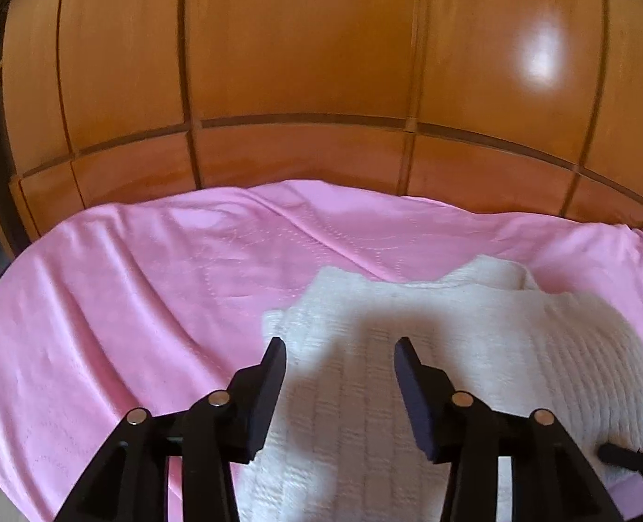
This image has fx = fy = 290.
distance from camera to pixel x=435, y=48: 340mm
pixel x=360, y=203 depth from viewpoint: 448mm
range to pixel x=379, y=61: 368mm
est. distance pixel x=213, y=239 to pixel x=424, y=113: 383mm
sensor-to-pixel x=162, y=153 distance: 470mm
sensor-to-pixel x=301, y=82 distance: 400mm
